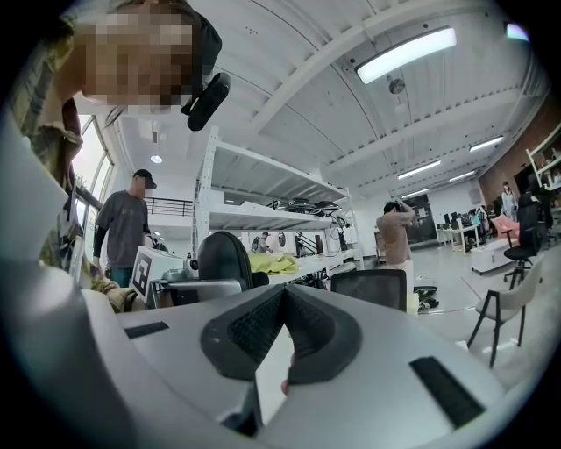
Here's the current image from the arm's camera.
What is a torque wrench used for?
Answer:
It is used to tighten a bolt or nut to a specific torque.
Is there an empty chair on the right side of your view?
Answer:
Yes, an empty chair stands on the floor at the right.
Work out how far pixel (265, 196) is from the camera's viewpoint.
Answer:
1.621 metres
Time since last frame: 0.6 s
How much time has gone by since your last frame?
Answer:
0.6 seconds
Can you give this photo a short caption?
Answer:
Fisheye view of people in a bright workshop
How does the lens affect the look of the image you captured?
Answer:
It gives a wide fisheye view, with curved lines and dark, rounded corners.
